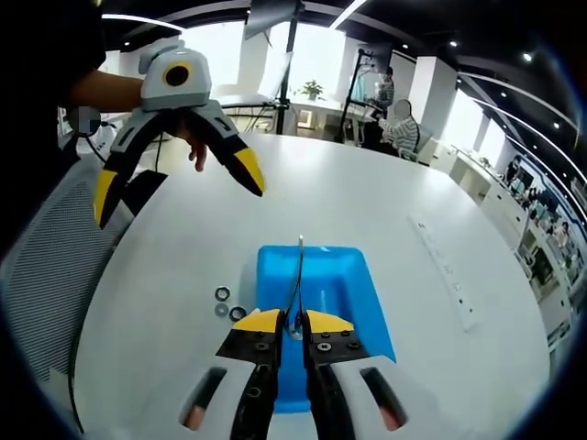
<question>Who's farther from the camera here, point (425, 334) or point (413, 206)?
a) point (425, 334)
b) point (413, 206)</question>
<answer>b) point (413, 206)</answer>
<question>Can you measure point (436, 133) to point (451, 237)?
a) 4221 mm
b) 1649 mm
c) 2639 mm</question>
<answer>a) 4221 mm</answer>
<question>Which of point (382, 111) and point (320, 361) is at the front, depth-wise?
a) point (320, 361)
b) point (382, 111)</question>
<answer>a) point (320, 361)</answer>
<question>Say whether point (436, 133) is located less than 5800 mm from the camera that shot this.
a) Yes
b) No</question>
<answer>a) Yes</answer>
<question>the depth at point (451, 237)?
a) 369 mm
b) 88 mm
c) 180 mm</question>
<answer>a) 369 mm</answer>
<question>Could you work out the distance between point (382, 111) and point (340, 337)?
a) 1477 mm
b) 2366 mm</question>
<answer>b) 2366 mm</answer>
